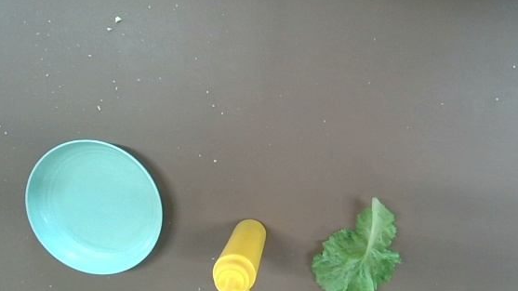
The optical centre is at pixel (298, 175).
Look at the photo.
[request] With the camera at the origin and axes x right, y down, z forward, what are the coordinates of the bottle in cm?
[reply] -6.5, 9.6, 37.9
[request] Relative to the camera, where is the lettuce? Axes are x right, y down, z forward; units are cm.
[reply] 8.2, 12.2, 50.8
